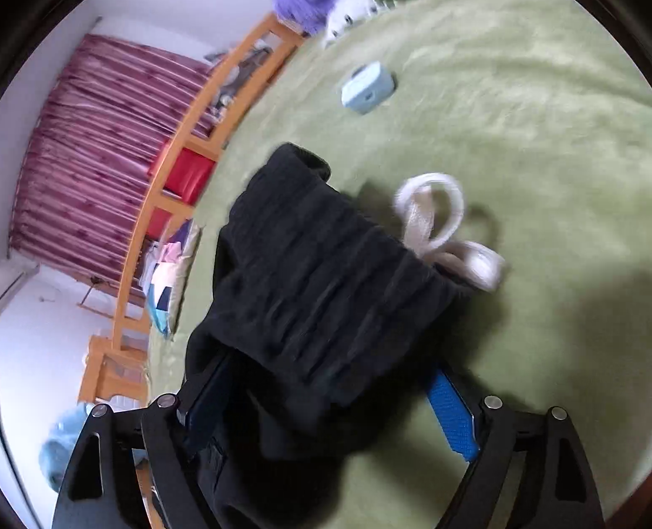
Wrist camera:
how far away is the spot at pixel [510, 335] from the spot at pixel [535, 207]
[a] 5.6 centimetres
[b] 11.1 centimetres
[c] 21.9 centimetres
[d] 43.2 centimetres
[a]
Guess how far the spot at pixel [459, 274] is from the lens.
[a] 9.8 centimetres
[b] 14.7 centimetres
[a]
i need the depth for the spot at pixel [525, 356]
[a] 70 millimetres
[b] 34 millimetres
[a]
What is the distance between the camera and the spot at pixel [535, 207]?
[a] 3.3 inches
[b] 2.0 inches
[a]
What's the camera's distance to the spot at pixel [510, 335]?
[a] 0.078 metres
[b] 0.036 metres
[a]
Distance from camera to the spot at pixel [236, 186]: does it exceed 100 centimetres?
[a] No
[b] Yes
[a]
